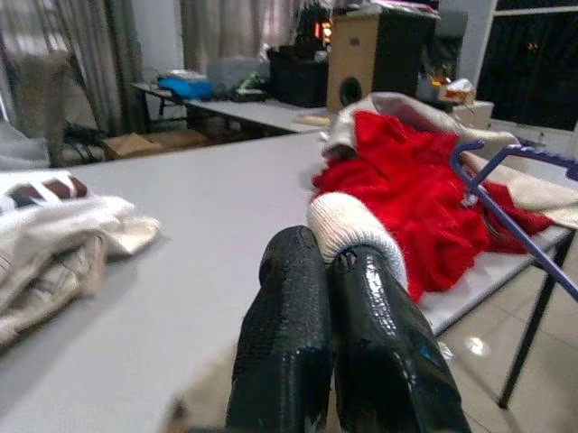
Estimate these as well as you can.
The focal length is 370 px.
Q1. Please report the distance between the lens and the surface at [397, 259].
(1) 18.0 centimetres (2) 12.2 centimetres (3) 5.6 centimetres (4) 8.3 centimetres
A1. 4

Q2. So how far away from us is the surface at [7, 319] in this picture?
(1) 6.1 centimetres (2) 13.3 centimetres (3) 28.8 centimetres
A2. 3

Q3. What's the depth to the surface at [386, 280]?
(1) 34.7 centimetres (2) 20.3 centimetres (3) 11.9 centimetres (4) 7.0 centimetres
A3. 4

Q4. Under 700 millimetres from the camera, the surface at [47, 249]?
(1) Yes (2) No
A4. 1

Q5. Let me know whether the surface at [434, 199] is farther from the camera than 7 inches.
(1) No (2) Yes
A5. 2

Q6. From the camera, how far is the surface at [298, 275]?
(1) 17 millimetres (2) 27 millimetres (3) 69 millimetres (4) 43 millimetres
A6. 3

